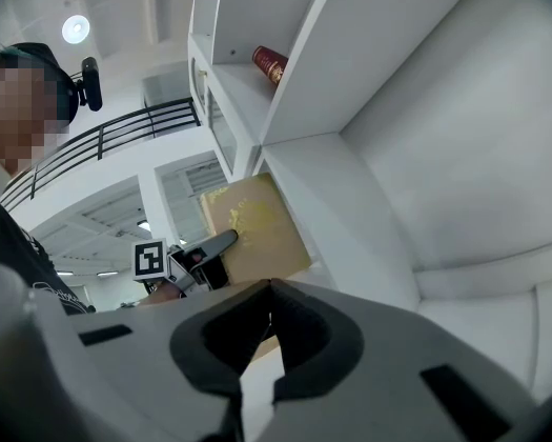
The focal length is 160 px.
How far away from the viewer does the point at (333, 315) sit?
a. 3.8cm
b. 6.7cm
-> b
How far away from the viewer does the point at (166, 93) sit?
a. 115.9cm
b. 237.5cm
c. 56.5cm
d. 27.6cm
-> b
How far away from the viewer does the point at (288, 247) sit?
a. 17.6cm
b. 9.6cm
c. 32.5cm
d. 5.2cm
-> c
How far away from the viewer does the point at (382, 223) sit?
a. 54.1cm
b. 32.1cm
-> b
